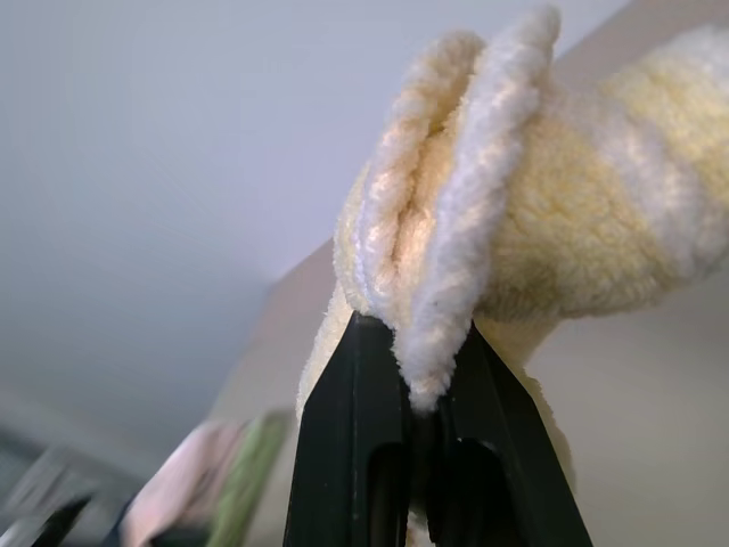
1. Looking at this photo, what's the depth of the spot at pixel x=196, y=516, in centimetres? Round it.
~46 centimetres
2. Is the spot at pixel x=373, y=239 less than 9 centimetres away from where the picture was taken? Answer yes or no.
Yes
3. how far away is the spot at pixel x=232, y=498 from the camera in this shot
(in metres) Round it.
~0.48 metres
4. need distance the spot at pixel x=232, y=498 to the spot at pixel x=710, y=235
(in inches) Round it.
~20 inches
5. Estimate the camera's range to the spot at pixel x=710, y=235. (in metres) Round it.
~0.06 metres
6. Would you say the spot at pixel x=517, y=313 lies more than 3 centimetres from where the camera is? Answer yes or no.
Yes
